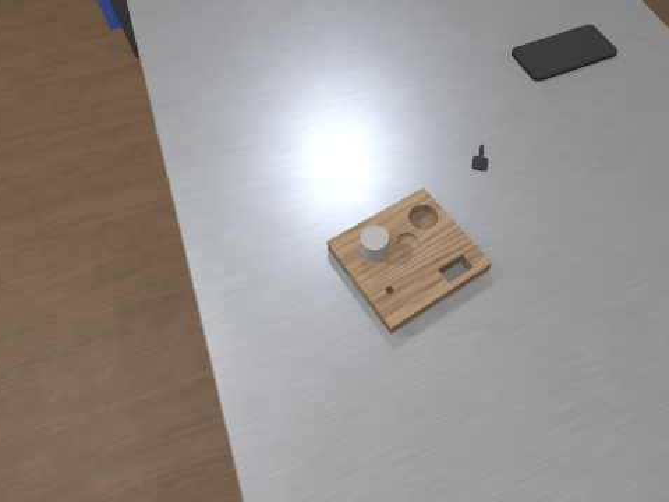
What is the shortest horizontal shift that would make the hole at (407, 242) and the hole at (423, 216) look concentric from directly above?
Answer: 0.04 m
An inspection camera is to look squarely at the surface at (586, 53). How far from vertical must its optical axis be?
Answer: 1°
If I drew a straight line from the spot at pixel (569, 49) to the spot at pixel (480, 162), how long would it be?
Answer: 0.26 m
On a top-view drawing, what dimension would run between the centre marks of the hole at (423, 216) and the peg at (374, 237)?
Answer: 0.07 m
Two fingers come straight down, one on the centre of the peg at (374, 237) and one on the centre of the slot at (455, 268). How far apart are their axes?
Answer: 0.09 m
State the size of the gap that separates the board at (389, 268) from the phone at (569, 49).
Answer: 0.27 m
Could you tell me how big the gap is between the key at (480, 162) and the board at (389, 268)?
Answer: 0.08 m
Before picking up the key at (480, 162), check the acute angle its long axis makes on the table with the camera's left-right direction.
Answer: 76°
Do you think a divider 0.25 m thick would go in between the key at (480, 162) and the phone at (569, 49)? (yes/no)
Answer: no
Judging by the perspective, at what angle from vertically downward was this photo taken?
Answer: 30°
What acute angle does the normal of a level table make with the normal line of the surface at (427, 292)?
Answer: 0°
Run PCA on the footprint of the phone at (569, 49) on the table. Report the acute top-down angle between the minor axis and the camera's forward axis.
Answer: 22°
